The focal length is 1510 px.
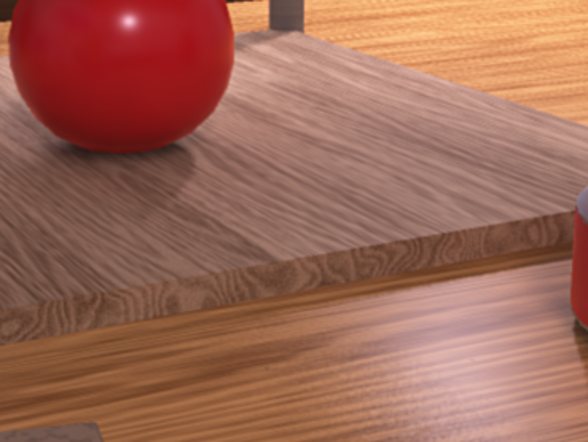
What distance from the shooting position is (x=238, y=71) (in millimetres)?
642

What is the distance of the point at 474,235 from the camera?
17.20 inches

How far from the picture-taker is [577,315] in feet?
1.253

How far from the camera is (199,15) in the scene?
0.484 metres

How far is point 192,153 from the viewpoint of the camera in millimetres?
512

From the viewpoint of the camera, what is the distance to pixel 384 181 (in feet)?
1.579

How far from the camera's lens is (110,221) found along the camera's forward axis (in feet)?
1.443

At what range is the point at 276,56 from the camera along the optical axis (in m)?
0.671
